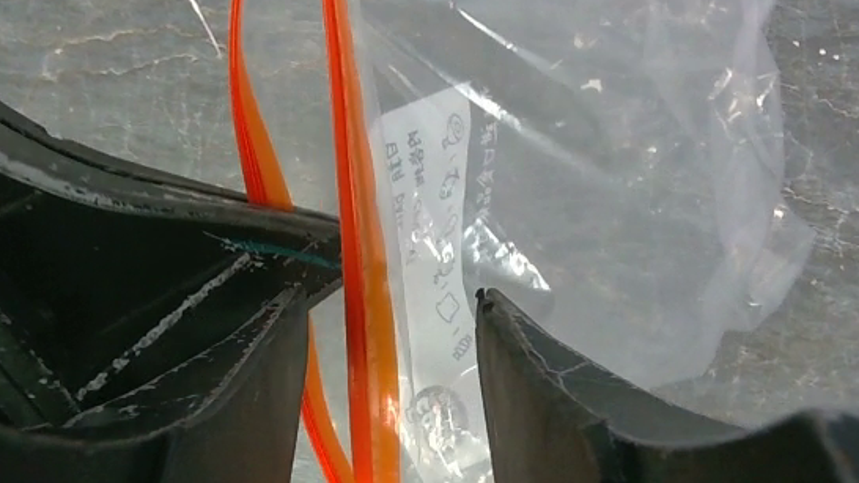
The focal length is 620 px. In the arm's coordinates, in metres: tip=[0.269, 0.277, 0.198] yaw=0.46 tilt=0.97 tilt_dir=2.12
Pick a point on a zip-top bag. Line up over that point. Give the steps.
Zip-top bag: pixel (587, 84)
Spot straight below the gripper: (435, 284)
Offset right in the picture ≈ 0.082 m
Offset up in the picture ≈ 0.107 m
Picture right, in the arm's axes = (cos(yaw), sin(yaw)) = (cos(0.46), sin(0.46)) = (0.896, 0.444)
Picture up, in the arm's axes = (-sin(yaw), cos(yaw)) = (-0.444, 0.896)
Move = offset right × picture right + offset up × picture up = 0.082 × (0.896, 0.444) + 0.107 × (-0.444, 0.896) = (0.026, 0.132) m
Goal = tip + move = (0.269, 0.277) + (0.026, 0.132) = (0.295, 0.409) m
Distance to move = √(0.026² + 0.132²) = 0.135 m
Lined up before moving (within 0.02 m)? 0.135 ≥ 0.02, so no
